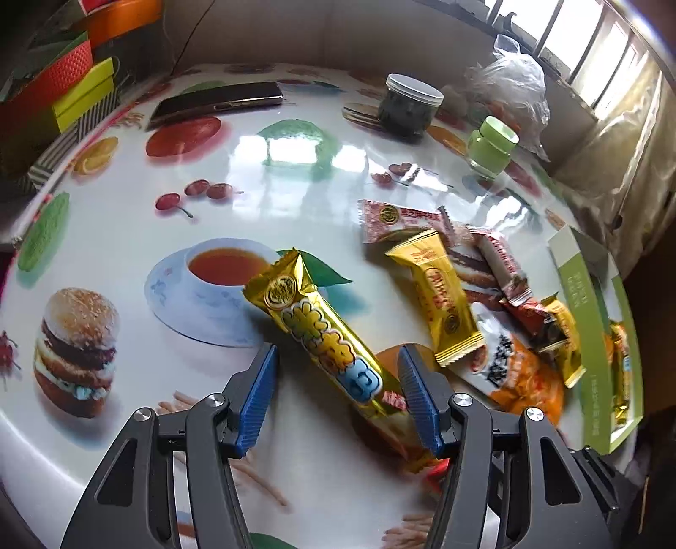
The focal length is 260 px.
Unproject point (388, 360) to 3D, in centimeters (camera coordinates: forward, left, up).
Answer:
(13.4, -2.8, -4.1)

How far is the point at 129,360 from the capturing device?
10.5 cm

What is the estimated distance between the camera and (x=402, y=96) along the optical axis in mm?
226

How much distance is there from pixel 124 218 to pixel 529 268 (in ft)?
1.150

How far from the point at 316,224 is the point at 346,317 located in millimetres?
67

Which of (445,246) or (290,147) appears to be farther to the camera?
(290,147)

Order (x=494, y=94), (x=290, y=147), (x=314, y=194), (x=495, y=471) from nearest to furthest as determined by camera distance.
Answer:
(x=495, y=471), (x=314, y=194), (x=290, y=147), (x=494, y=94)

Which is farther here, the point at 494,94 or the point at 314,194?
the point at 494,94

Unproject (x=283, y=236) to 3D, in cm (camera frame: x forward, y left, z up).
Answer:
(16.0, 3.3, 3.0)

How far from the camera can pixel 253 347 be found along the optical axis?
0.125m

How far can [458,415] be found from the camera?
0.224 feet

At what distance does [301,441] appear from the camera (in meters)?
0.108

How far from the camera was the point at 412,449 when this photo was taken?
0.098 metres

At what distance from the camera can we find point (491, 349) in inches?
5.61

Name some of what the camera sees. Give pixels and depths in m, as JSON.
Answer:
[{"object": "gold snack bar", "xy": [321, 334], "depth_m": 0.112}]

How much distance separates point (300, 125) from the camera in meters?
0.230

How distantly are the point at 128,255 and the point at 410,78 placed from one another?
347 millimetres

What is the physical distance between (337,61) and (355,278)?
48.8 cm
